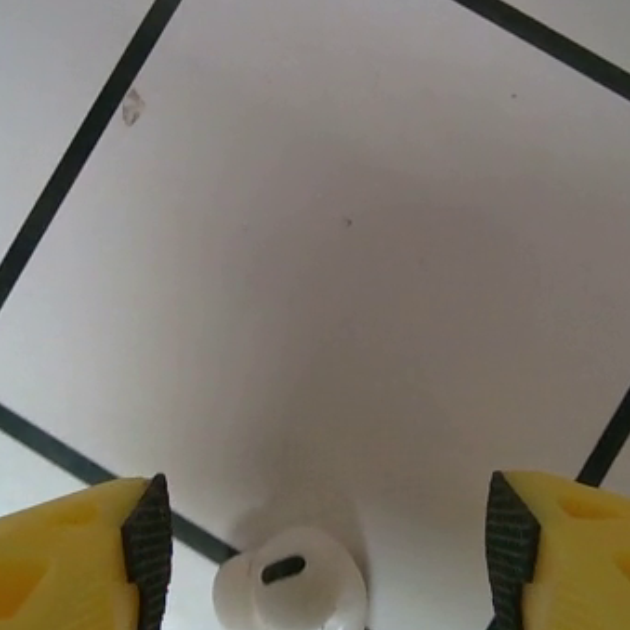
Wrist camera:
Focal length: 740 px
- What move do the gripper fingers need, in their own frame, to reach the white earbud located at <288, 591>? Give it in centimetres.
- 0.5 cm left, 3.1 cm down, 1.3 cm forward
